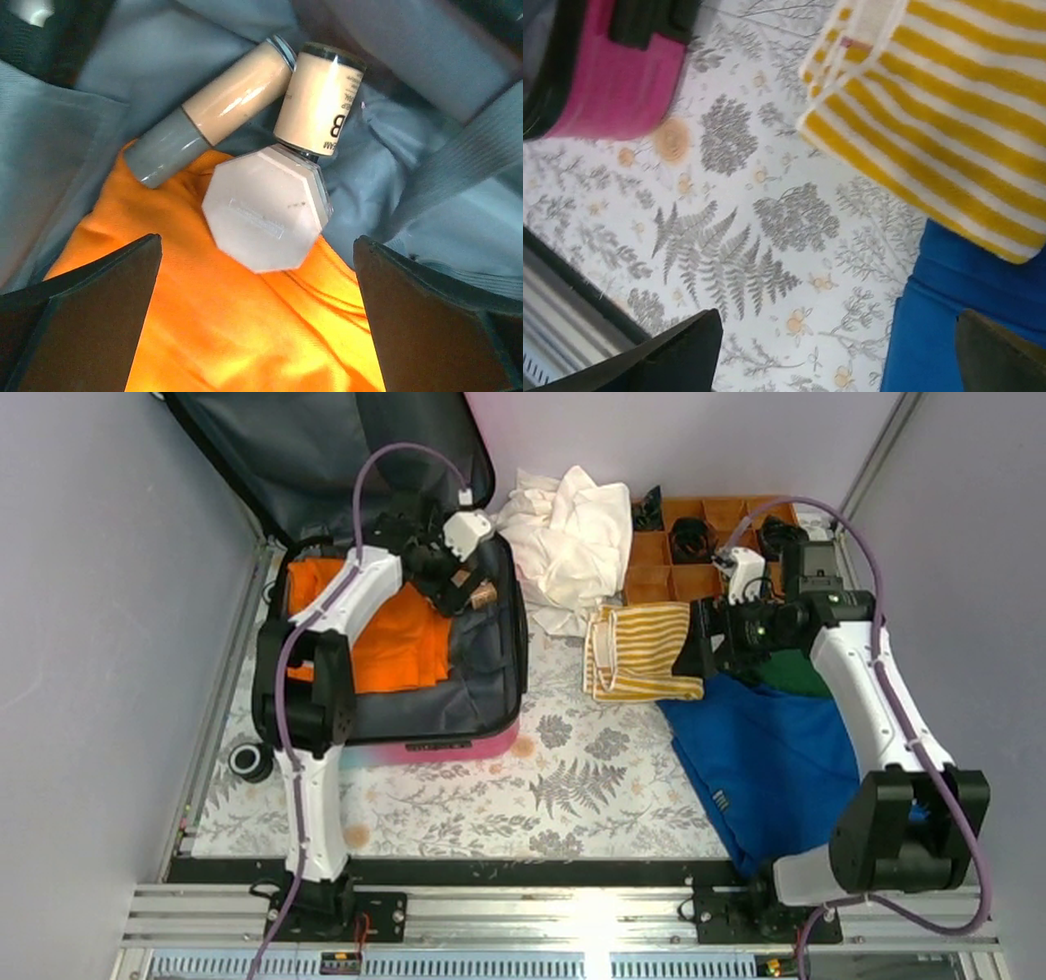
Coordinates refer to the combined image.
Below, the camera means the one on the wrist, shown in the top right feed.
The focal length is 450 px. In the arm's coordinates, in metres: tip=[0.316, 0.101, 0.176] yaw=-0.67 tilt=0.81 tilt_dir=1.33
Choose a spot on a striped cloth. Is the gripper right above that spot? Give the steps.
Striped cloth: at (1004, 111)
Spot straight below the gripper: (927, 262)
Gap right in the picture: about 0.043 m
Gap up in the picture: about 0.083 m
Picture right, in the arm's axes = (cos(yaw), sin(yaw)) = (cos(-0.67), sin(-0.67)) = (0.784, -0.621)
Picture up, in the arm's axes = (-sin(yaw), cos(yaw)) = (0.621, 0.784)
Move = gap right * picture right + gap up * picture up = 0.043 * (0.784, -0.621) + 0.083 * (0.621, 0.784) = (0.085, 0.038) m
Target = tip + move = (0.316, 0.101) + (0.085, 0.038) = (0.401, 0.139) m
Distance to move = sqrt(0.085^2 + 0.038^2) = 0.093 m
Lined up (within 0.02 m)? 0.093 >= 0.02, so no
